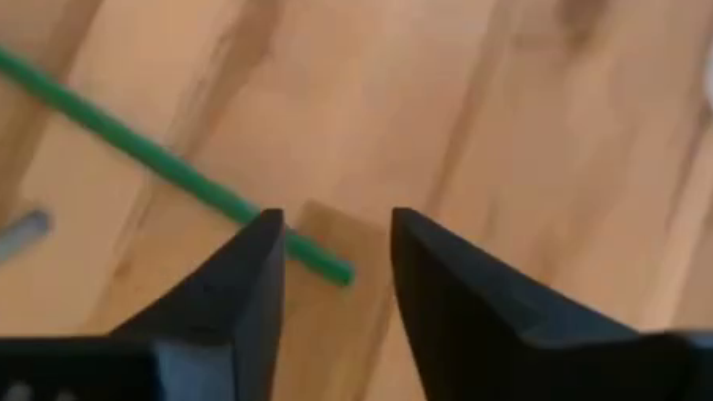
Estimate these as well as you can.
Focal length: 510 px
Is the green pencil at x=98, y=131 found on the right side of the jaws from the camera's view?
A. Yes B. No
B
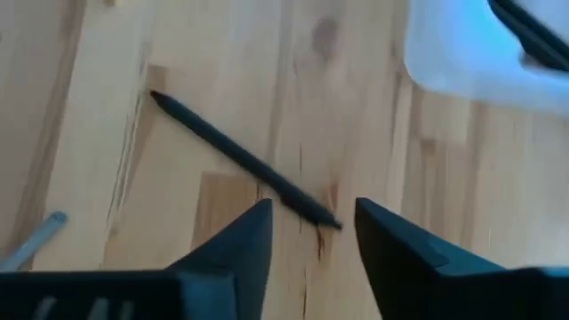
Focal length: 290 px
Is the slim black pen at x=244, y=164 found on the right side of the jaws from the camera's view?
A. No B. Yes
A
